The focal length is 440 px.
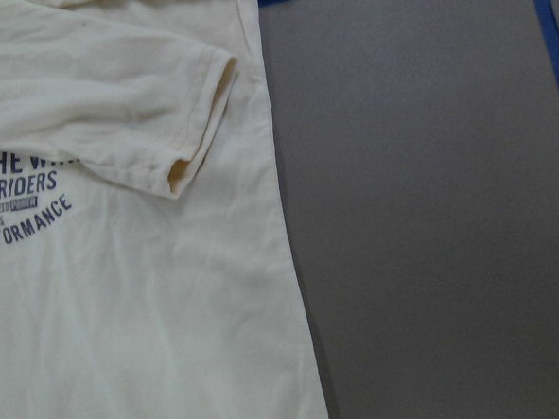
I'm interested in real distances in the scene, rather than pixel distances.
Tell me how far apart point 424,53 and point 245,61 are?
0.101 metres

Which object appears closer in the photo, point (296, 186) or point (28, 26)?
point (296, 186)

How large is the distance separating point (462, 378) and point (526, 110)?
0.144 metres

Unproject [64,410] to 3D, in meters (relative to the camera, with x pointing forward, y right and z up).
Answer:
(0.246, -0.122, -0.114)

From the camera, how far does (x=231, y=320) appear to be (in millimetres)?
240

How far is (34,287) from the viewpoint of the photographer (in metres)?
0.257

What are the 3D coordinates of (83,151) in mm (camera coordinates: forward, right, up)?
(263, -118, 35)

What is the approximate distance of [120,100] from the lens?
0.265 metres

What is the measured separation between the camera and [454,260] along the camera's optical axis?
0.749ft

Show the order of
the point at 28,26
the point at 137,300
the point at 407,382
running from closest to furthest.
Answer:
the point at 407,382 → the point at 137,300 → the point at 28,26

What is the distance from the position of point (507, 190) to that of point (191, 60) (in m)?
0.192

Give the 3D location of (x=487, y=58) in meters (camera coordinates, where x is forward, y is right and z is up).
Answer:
(0.238, 0.113, 0.082)

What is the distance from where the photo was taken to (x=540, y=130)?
0.755 feet

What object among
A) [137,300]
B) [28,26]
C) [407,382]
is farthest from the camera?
[28,26]

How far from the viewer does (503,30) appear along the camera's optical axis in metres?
0.239

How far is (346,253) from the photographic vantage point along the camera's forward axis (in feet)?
0.777

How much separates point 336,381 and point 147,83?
0.665ft

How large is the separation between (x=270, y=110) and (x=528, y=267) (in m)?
0.160

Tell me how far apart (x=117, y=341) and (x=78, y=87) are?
15.6 centimetres

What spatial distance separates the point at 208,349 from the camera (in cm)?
24.0

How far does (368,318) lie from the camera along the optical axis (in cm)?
23.1

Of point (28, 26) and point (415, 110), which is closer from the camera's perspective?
point (415, 110)

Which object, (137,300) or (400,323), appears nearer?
(400,323)
